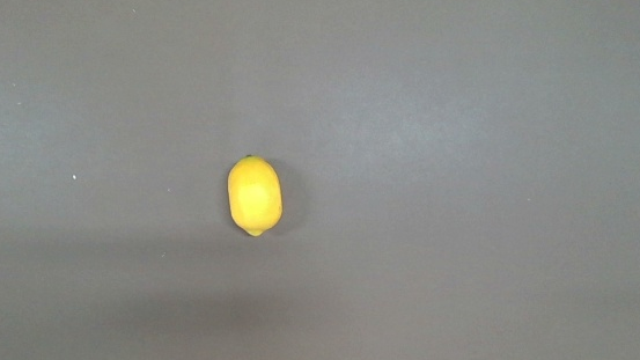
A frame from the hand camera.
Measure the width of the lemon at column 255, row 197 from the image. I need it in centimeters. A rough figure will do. My estimate is 6 cm.
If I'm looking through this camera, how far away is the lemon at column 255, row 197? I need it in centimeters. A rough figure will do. The depth is 49 cm.
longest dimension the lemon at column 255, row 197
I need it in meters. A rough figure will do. Roughly 0.09 m at its longest.
